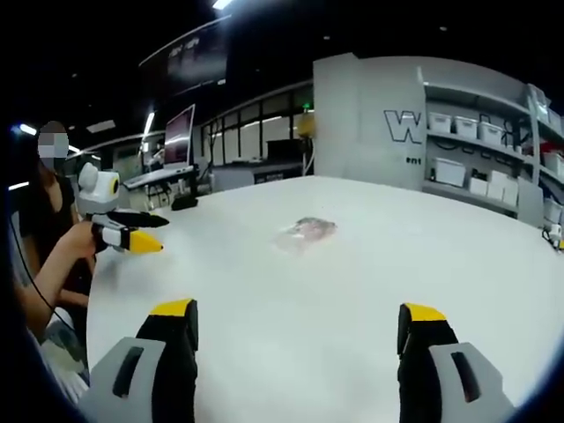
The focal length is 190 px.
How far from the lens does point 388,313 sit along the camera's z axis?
16.5 cm

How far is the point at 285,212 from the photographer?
1.599 ft

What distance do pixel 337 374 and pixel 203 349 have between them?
0.388ft

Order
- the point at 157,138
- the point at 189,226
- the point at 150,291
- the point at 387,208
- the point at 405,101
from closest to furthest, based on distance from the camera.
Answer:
the point at 150,291, the point at 189,226, the point at 387,208, the point at 405,101, the point at 157,138

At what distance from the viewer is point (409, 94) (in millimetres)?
1747

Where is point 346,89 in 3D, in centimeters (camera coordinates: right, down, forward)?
(81.2, -191.8, 218.5)

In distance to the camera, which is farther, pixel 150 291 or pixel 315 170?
pixel 315 170

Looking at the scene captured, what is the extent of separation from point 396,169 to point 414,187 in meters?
0.347

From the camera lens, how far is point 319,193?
0.702m

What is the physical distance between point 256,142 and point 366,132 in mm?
2748

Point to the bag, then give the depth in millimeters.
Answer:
(305,233), 361 millimeters

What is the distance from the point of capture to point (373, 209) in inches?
20.24

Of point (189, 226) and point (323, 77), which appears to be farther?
point (323, 77)

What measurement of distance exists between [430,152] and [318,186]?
201.6 centimetres

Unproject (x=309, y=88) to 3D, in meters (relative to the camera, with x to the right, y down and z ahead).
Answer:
(0.346, -2.517, 2.945)

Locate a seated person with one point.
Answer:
[45, 238]

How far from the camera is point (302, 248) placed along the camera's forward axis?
1.013 ft

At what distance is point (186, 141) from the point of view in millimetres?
566

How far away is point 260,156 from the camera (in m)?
4.217
